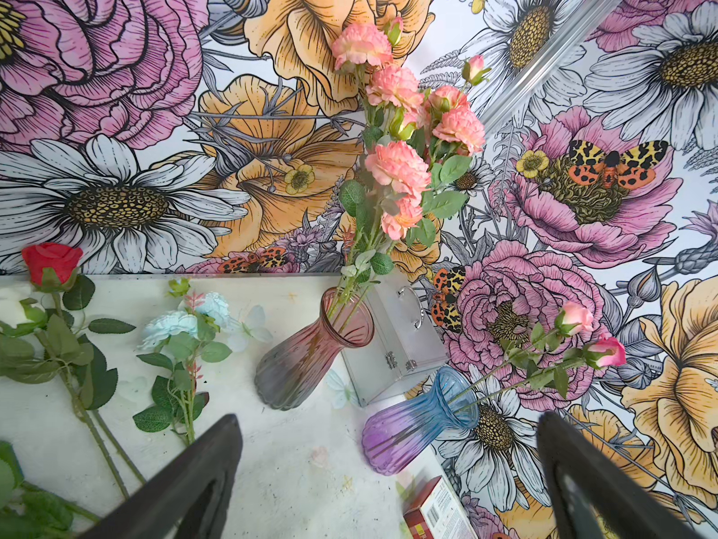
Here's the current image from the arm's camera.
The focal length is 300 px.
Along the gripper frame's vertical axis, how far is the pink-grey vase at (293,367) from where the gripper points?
Shift 27.1 cm down.
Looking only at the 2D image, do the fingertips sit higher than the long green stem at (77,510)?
Yes.
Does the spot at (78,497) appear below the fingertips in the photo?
Yes.
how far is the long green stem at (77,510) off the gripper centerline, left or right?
I'd say 32.7 cm left.
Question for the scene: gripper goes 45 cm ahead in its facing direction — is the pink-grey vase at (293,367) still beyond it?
no
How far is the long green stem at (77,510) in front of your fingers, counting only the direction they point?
Roughly 10.8 cm ahead of the tips.
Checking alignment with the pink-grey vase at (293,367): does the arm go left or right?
The pink-grey vase at (293,367)? left.
